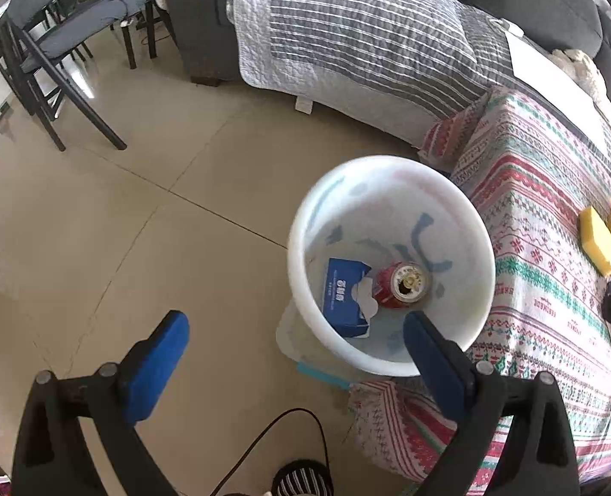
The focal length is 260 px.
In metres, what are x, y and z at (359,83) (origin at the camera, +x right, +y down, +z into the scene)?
(0.118, -0.346, 0.469)

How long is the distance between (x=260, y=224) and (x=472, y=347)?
0.45 metres

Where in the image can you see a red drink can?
(401,284)

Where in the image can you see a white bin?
(469,237)

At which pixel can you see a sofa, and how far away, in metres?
(349, 36), 0.380 metres

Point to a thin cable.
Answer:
(262,434)

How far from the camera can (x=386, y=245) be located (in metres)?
0.36

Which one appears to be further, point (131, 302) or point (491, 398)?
point (131, 302)

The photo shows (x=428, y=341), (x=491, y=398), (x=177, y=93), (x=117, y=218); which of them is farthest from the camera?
(x=177, y=93)

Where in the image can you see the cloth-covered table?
(542, 211)

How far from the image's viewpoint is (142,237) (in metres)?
0.52

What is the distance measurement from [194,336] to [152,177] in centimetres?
41.2

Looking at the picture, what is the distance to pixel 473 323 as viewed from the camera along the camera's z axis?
180 millimetres

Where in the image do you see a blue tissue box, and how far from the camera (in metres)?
[345, 296], 0.336 metres

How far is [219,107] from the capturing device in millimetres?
664

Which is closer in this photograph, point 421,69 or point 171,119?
point 421,69

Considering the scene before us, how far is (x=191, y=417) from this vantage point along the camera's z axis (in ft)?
1.30

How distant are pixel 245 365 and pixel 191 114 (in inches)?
27.05

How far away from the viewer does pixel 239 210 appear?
0.55 metres

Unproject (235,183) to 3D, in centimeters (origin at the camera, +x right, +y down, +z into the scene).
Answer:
(-15.8, -14.6, 57.0)

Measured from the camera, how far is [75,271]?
1.556 feet

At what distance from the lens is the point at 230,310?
475mm

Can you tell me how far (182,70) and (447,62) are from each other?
910 millimetres
